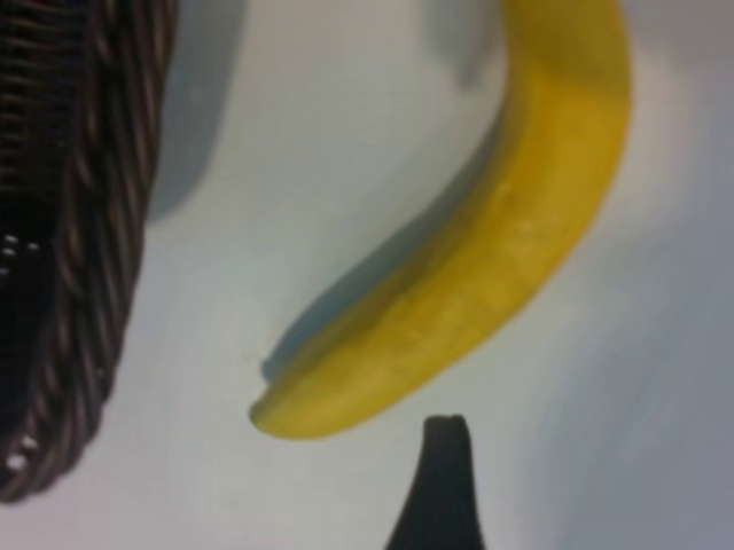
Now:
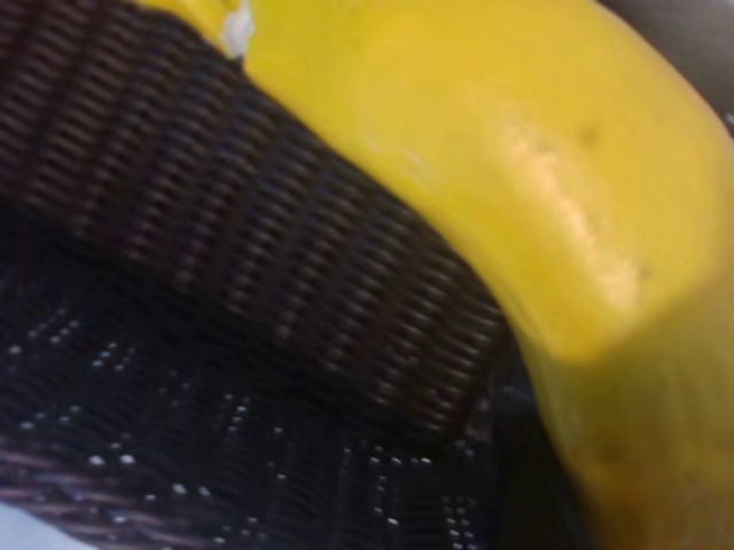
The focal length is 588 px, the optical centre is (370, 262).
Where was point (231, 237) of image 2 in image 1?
out of view
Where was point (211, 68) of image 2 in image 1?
out of view
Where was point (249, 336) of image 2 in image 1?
out of view
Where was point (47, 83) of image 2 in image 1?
out of view
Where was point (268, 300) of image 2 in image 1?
out of view
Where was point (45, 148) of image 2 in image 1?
out of view
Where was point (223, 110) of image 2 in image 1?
out of view
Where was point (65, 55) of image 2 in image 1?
out of view
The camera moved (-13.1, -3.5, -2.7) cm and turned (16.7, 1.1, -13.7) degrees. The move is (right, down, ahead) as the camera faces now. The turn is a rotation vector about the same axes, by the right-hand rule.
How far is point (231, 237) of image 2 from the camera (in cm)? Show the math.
In image 1: out of view, so can't triangulate
Estimated depth ≈ 21.6 cm
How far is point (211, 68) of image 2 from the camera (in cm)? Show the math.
In image 1: out of view, so can't triangulate
Estimated depth ≈ 21.8 cm
